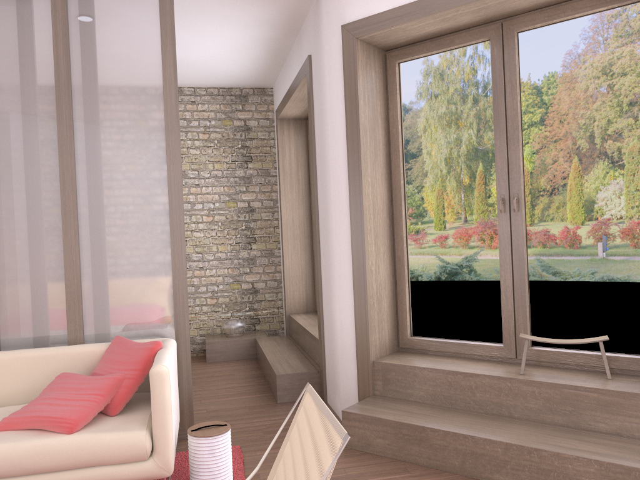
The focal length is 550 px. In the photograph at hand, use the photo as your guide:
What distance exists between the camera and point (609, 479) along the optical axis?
105 inches

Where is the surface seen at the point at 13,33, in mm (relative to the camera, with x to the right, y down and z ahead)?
(-2056, -1386, 3718)

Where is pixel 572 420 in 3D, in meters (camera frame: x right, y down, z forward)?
(1.43, 1.02, 3.13)

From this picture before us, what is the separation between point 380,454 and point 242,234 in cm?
387

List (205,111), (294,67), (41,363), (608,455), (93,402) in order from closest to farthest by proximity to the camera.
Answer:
(608,455) → (93,402) → (41,363) → (294,67) → (205,111)

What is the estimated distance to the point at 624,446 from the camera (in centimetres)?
283

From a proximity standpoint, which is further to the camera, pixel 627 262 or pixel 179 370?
pixel 179 370

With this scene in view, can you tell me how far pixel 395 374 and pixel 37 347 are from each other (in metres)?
2.44

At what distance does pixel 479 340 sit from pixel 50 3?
145 inches

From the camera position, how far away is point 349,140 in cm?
395

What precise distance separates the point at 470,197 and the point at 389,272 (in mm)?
812

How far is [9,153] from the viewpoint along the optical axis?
371cm

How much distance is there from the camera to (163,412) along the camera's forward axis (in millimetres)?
2856

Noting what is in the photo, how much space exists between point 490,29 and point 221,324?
4.55m

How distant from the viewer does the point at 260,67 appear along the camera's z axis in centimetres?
604

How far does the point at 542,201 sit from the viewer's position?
3.54 metres

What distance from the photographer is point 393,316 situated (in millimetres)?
4178

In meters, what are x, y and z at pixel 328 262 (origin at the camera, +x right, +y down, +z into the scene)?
(0.07, 0.17, 4.32)

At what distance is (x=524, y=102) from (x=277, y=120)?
3.43m

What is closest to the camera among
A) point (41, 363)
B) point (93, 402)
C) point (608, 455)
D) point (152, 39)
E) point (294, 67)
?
point (608, 455)

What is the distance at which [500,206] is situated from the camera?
143 inches

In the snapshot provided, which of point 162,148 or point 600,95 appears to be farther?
point 162,148
